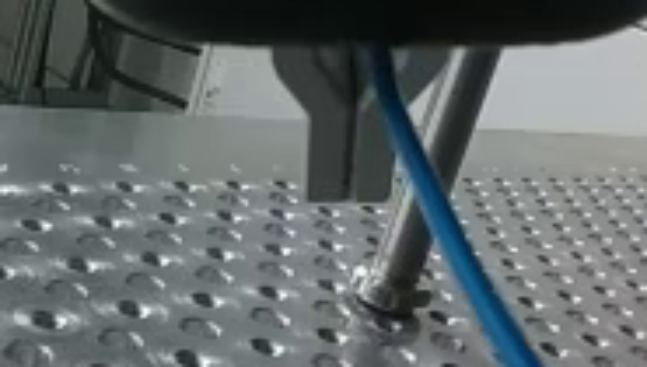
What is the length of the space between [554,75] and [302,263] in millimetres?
1056

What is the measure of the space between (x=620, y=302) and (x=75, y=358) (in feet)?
0.598

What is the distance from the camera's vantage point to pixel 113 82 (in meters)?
2.102

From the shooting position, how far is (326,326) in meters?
0.236

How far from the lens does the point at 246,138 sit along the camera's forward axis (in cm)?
36.4

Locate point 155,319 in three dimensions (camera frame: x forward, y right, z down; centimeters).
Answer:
(21.4, -3.4, 2.7)

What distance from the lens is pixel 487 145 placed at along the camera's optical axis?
1.537 ft

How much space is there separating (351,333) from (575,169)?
264 millimetres

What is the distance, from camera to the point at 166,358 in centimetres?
20.0

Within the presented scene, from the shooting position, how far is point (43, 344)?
0.629ft

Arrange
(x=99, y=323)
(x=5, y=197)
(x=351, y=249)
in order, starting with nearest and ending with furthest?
(x=99, y=323)
(x=5, y=197)
(x=351, y=249)

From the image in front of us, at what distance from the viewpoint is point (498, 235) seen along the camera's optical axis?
1.122ft

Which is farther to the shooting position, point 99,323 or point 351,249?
point 351,249

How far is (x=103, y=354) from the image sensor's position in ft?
0.638

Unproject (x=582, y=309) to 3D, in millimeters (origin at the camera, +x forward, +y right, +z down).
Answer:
(300, 71, 35)

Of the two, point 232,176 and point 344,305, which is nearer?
point 344,305

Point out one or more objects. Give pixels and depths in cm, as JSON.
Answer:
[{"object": "upright post", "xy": [407, 246], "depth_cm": 25.1}]
